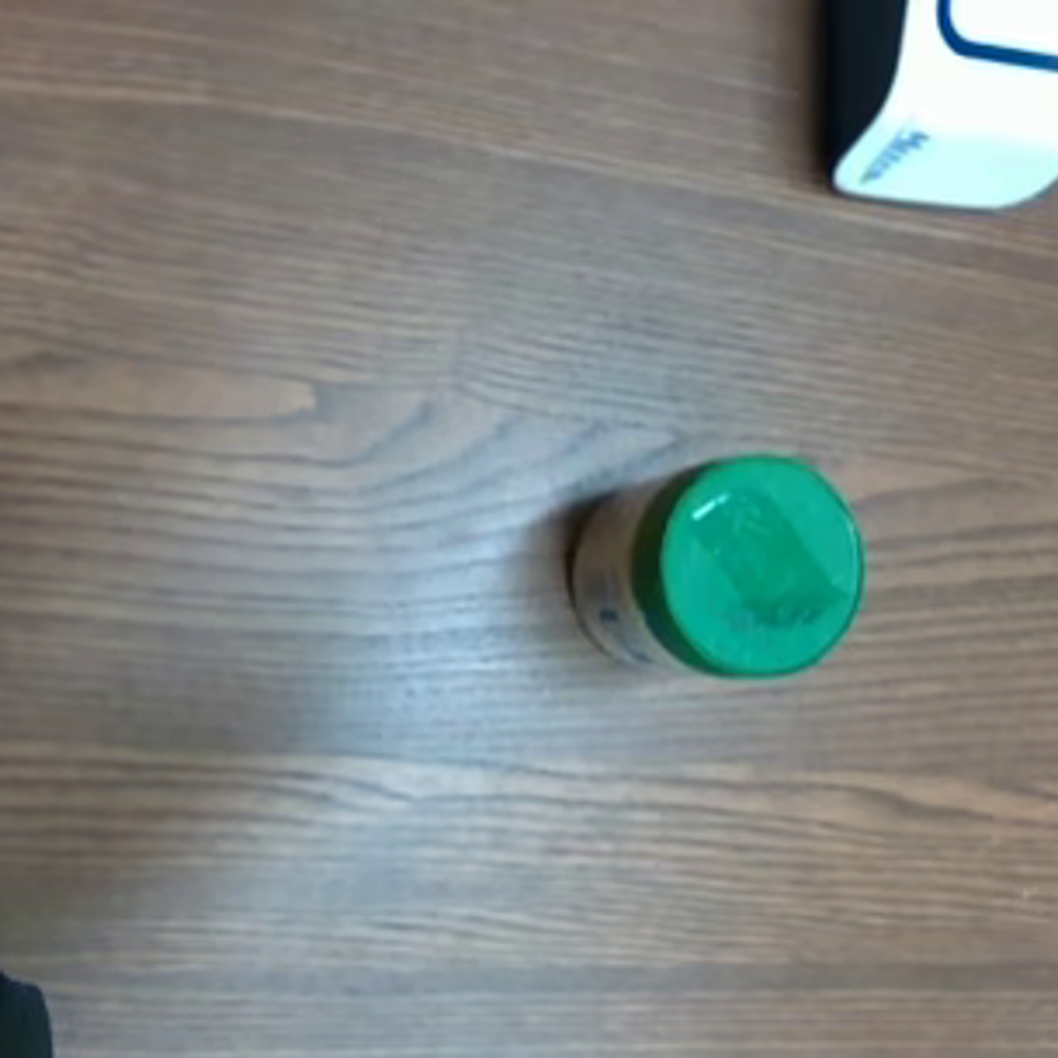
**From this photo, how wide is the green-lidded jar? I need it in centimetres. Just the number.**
6.0

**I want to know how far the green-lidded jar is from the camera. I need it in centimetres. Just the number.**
32.1

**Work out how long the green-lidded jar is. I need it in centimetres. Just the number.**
9.3

